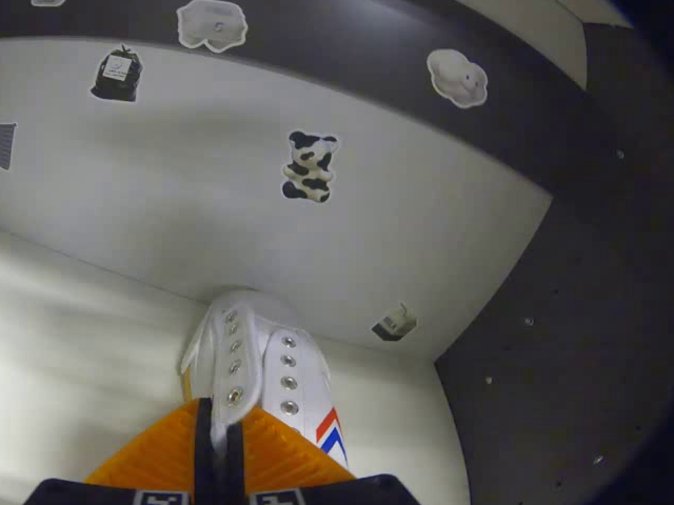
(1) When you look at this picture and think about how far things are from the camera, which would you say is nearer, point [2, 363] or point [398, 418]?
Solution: That's point [2, 363].
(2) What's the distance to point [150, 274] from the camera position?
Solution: Around 22.5 cm.
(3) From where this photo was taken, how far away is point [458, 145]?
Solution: 20.4 cm from the camera.
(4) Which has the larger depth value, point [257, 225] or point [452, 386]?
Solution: Point [452, 386] is the farther one.
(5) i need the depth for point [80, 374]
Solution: About 13.8 cm.
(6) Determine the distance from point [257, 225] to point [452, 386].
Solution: I'd say 23.3 cm.
